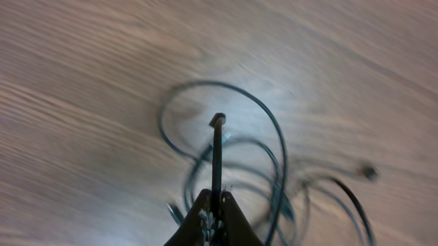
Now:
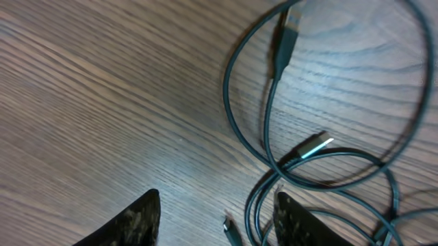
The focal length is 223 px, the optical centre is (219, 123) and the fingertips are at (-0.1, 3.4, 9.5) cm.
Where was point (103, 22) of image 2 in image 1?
[71, 72]
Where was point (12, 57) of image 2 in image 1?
out of view
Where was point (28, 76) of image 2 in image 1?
[3, 113]
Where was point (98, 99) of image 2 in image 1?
[64, 125]
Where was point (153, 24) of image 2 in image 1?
[107, 72]
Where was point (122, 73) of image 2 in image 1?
[86, 105]
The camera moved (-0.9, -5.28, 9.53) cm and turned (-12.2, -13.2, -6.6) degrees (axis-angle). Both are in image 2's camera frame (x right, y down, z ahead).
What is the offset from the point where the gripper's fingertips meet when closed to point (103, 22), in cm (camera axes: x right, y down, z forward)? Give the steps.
In image 1: (71, 72)
Lens distortion: small
Without the rotation = (71, 72) rotated by (12.2, 13.2, 6.6) degrees = (137, 14)
Parallax in x = 137 − 103 = 34 px
Pixels from centre = 137 − 219 = -82 px
Depth = (focal length × move right − pixels from centre × move ahead) / parallax = (223 × (-0.9) − (-82) × 9.53) / 34 = (-200.7 − (-781.46)) / 34 = 580.76 / 34 = 17.1 cm
Right of the camera = (x − centre x) × depth / focal length = (103 − 219) × 17.1 / 223 = -8.9 cm
Down from the camera = (y − centre y) × depth / focal length = (22 − 123) × 17.1 / 223 = -7.7 cm
Offset = (right, down, depth) − fingertips = (-8.9, -7.7, 17.1) − (-0.1, 3.4, 9.5) = (-8.8, -11.1, 7.6) cm
If I closed now, would that point be between the fingertips? no
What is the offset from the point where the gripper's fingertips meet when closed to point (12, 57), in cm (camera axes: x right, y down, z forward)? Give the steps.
In image 1: out of view, so can't triangulate
Estimated depth ≈ 19.2 cm
Right of the camera ≈ -18.0 cm
Down from the camera ≈ -5.7 cm
Offset = (right, down, depth) − fingertips = (-18.0, -5.7, 19.2) − (-0.1, 3.4, 9.5) = (-17.9, -9.1, 9.7) cm
If I closed now, would that point be between the fingertips? no
